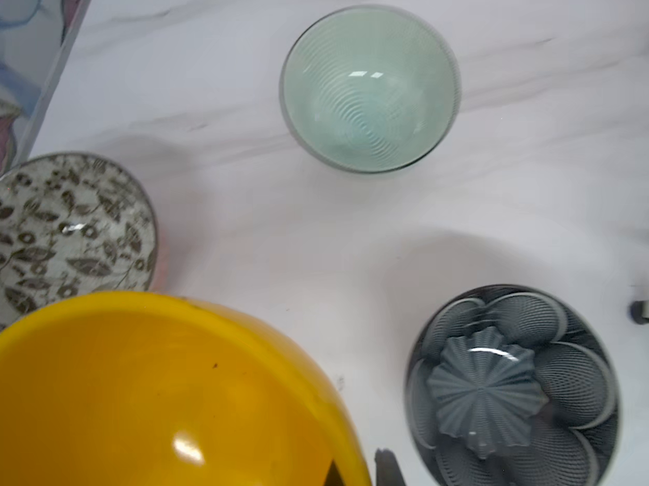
required jaw opening for the lime green bowl at column 370, row 73: 11.5 cm
farther object (the black-white patterned bowl at column 59, row 234 | the orange-yellow bowl at column 142, row 432): the black-white patterned bowl
depth to the lime green bowl at column 370, row 73: 25.8 cm
